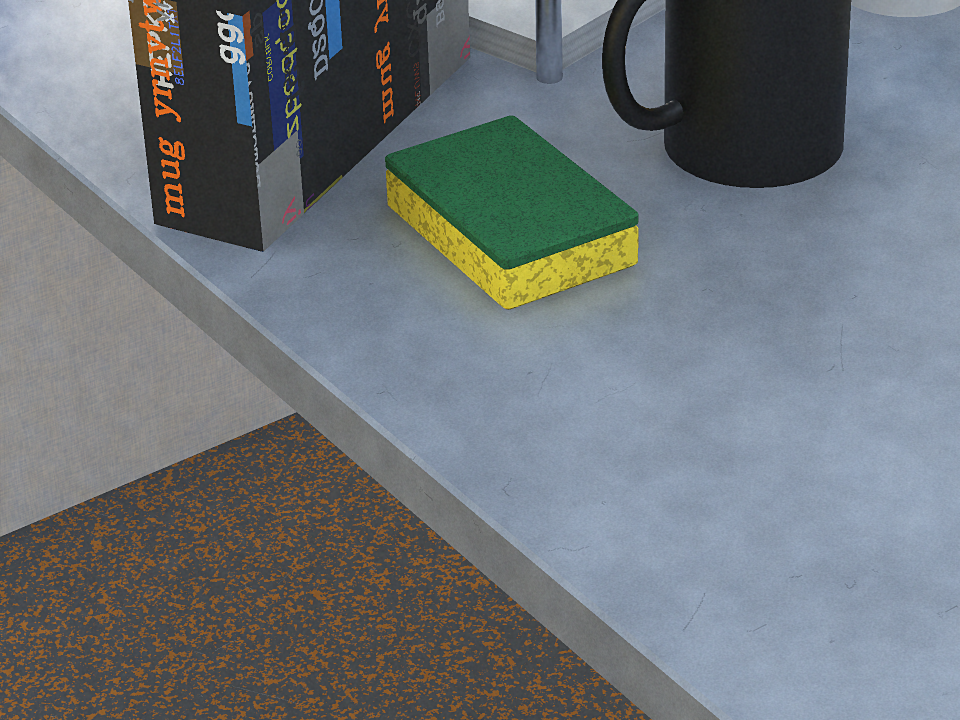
| the sponge seen at (512,211) depth from viewpoint | 110.5 cm |
| depth reading for the spot at (154,140) | 112.8 cm |
| est. distance the spot at (132,282) to the spot at (283,623) | 30.1 cm |
| 3D dist the spot at (532,417) to the sponge seen at (512,211) | 11.4 cm |
| distance from camera to the spot at (532,417) | 102.8 cm |
